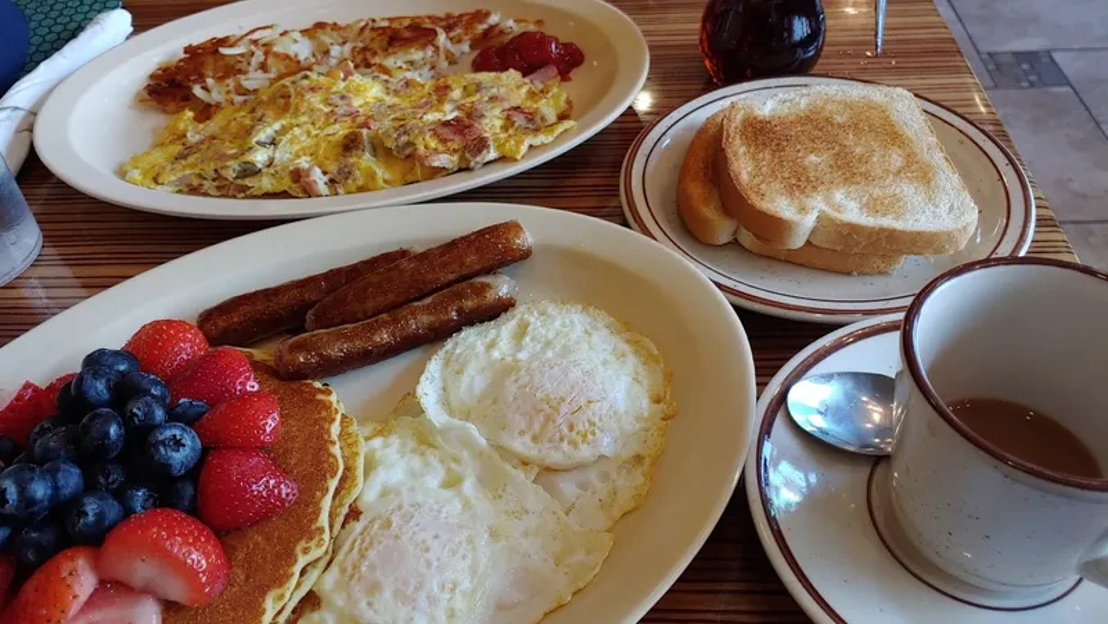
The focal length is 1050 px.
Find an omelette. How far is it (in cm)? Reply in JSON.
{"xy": [353, 136], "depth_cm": 50.9}
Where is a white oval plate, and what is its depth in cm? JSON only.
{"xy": [798, 280], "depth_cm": 43.4}
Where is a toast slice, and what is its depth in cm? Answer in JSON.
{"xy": [844, 173], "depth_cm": 45.9}
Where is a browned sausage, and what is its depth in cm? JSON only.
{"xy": [394, 329], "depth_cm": 40.8}
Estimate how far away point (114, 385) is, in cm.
35.8
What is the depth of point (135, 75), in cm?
58.9
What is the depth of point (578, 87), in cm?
57.7
